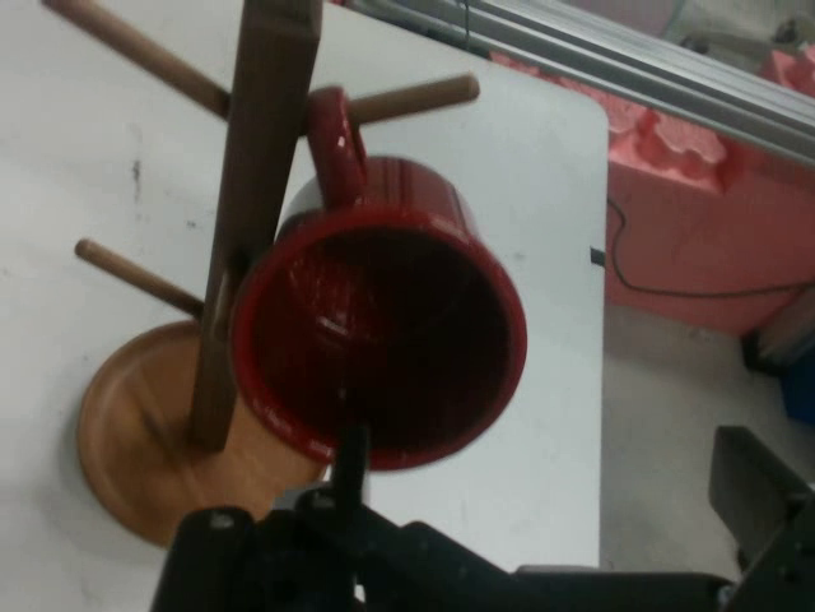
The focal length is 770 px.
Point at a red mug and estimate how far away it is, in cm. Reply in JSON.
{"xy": [377, 318], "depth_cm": 34.1}
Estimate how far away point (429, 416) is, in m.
0.295
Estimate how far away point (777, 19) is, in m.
2.327
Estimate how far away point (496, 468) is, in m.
0.524
